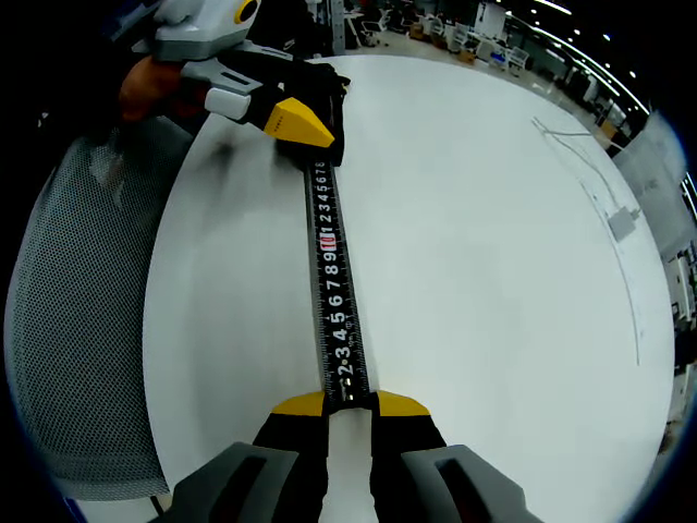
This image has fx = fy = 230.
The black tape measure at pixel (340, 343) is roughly 2cm across.
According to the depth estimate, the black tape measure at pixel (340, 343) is 11cm from the camera.
